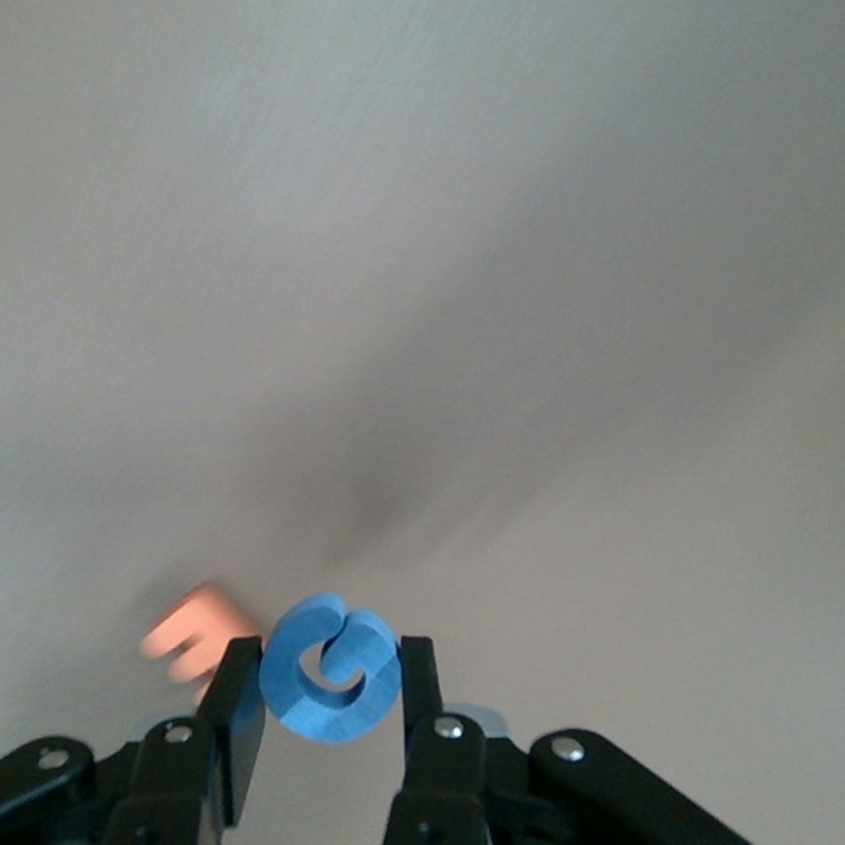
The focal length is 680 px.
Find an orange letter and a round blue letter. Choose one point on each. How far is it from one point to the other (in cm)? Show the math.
Orange letter: pixel (198, 634), depth ≈ 19.6 cm
Round blue letter: pixel (328, 669), depth ≈ 14.4 cm
Gap in the image plane ≈ 4.2 cm
Depth gap = 19.6 - 14.4 = 5.2 cm
Straight-line distance = √(gap in the image plane² + depth gap²) = √(4.2² + 5.2²) = 6.7 cm
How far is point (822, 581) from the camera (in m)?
0.23
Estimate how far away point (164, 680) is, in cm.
20.4
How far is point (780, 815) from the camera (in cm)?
24.7
